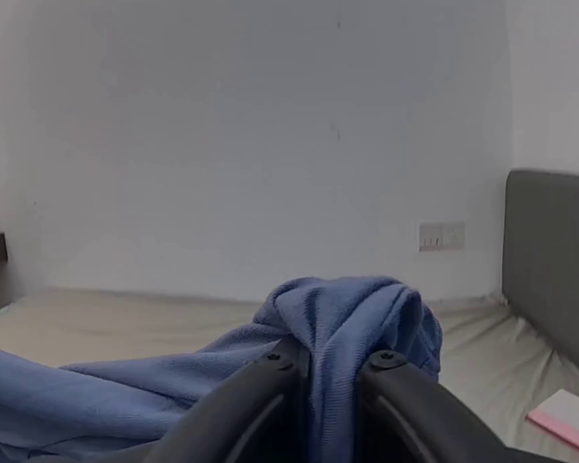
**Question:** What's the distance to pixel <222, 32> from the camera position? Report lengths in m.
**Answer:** 1.290 meters.

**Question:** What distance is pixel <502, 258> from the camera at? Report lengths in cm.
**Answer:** Somewhere near 129.5 centimeters.

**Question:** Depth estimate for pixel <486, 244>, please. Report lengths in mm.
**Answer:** It's about 1337 millimeters away.

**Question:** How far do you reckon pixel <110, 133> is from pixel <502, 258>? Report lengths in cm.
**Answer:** My estimate is 162.6 centimeters.

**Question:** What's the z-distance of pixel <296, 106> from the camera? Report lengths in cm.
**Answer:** Close to 132.0 centimeters.

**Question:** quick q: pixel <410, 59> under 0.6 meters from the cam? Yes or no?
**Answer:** No.

